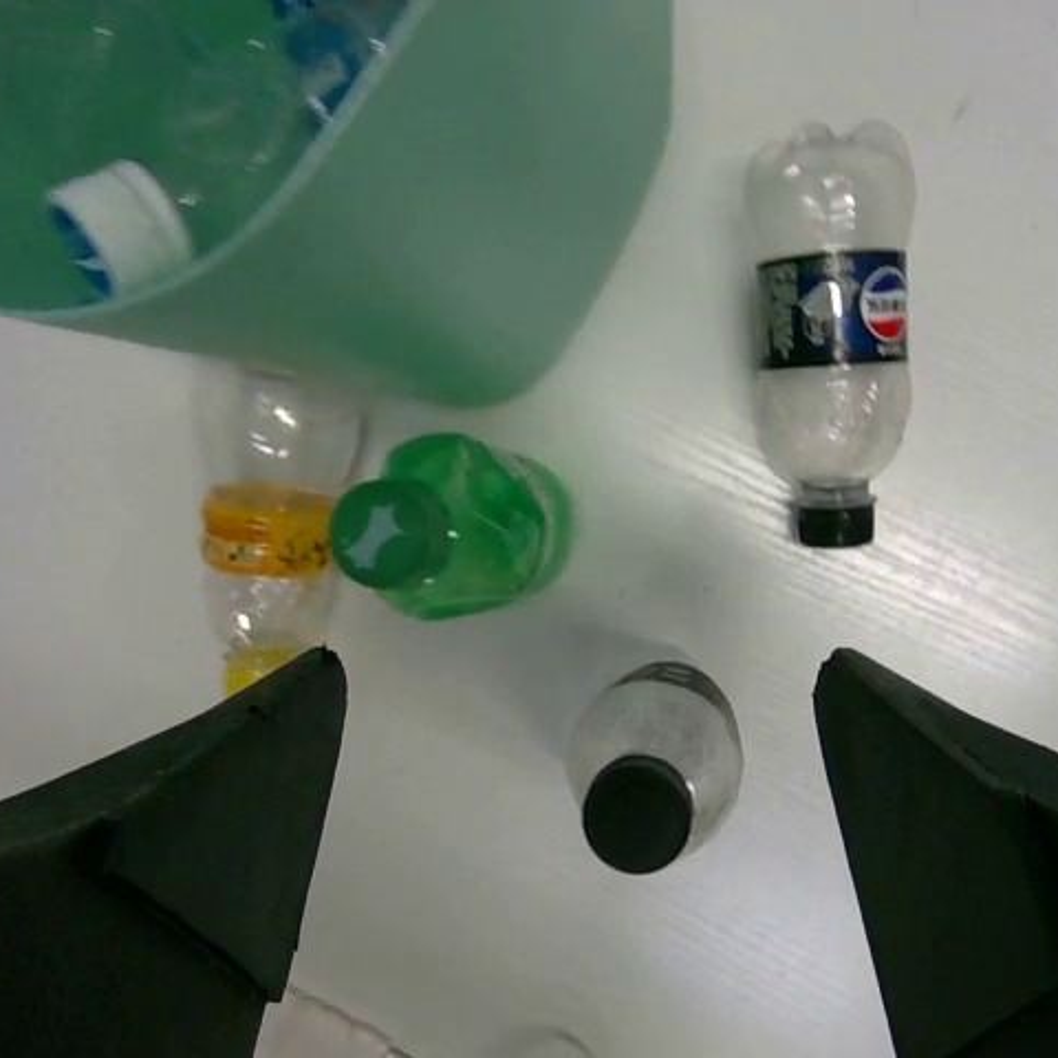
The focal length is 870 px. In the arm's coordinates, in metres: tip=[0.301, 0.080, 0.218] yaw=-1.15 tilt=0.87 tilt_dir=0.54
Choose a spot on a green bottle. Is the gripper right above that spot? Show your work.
Green bottle: pixel (459, 530)
Spot straight below the gripper: (657, 593)
Gap right in the picture: about -0.050 m
Gap up in the picture: about 0.026 m
Picture right, in the arm's axes = (cos(yaw), sin(yaw)) = (cos(-1.15), sin(-1.15)) = (0.408, -0.913)
Picture up, in the arm's axes = (-sin(yaw), cos(yaw)) = (0.913, 0.408)
Move = gap right * picture right + gap up * picture up = -0.050 * (0.408, -0.913) + 0.026 * (0.913, 0.408) = (0.003, 0.056) m
Goal = tip + move = (0.301, 0.080) + (0.003, 0.056) = (0.304, 0.136) m
Distance to move = sqrt(0.003^2 + 0.056^2) = 0.056 m
Lined up (within 0.02 m)? 0.056 >= 0.02, so no
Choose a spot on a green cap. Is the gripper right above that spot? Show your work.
Green cap: pixel (391, 538)
Spot straight below the gripper: (657, 593)
Gap right in the picture: about -0.061 m
Gap up in the picture: about 0.023 m
Picture right, in the arm's axes = (cos(yaw), sin(yaw)) = (cos(-1.15), sin(-1.15)) = (0.408, -0.913)
Picture up, in the arm's axes = (-sin(yaw), cos(yaw)) = (0.913, 0.408)
Move = gap right * picture right + gap up * picture up = -0.061 * (0.408, -0.913) + 0.023 * (0.913, 0.408) = (-0.004, 0.065) m
Goal = tip + move = (0.301, 0.080) + (-0.004, 0.065) = (0.297, 0.145) m
Distance to move = sqrt((-0.004)^2 + 0.065^2) = 0.065 m
Lined up (within 0.02 m)? 0.065 >= 0.02, so no
